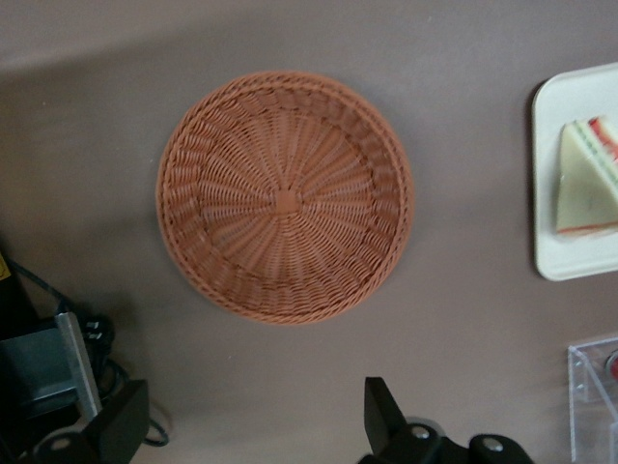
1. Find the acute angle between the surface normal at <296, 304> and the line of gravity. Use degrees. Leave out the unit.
50
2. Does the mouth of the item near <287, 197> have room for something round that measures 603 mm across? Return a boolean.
false
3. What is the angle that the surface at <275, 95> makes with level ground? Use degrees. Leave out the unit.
64
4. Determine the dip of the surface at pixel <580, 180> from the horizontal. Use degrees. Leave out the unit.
31
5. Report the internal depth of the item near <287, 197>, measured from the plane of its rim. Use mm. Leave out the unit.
47
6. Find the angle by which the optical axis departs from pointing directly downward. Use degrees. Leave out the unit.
15
